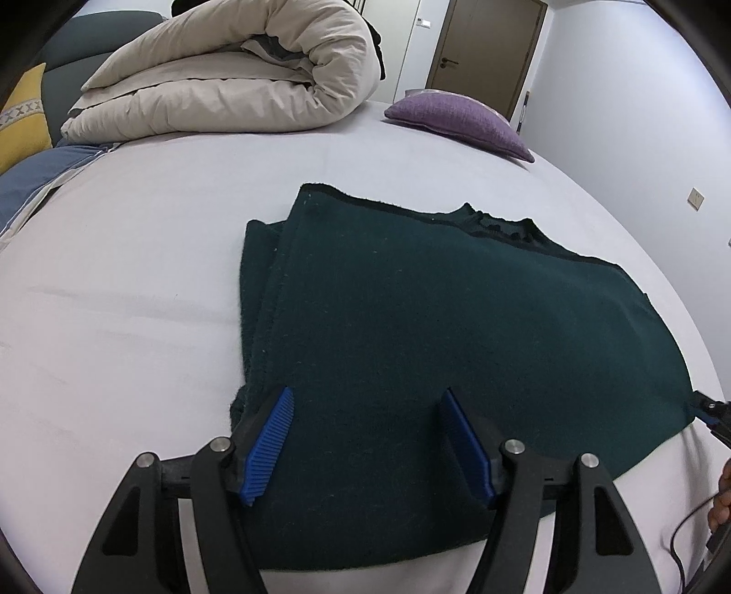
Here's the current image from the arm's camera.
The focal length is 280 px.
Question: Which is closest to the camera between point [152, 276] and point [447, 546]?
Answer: point [447, 546]

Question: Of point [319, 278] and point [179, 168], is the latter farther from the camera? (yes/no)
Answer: yes

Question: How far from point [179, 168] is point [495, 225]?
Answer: 42.0 cm

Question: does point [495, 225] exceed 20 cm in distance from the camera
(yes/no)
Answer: yes

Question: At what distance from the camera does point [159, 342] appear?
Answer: 13.2 cm

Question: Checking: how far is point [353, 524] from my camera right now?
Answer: 8.9 cm

